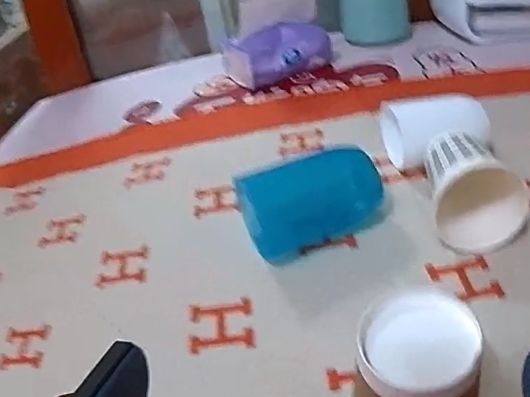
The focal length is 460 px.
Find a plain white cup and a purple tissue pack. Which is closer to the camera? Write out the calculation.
Plain white cup: pixel (434, 127), depth ~ 39.0 cm
Purple tissue pack: pixel (276, 56), depth ~ 60.8 cm
Compare the depths: 39.0 < 60.8
Closer to the camera: plain white cup
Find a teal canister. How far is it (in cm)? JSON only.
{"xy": [374, 4], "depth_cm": 65.9}
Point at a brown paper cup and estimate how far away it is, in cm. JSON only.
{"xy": [417, 382], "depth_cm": 17.4}
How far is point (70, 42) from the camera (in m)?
0.726
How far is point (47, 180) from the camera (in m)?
0.500
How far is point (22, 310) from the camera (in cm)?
33.5
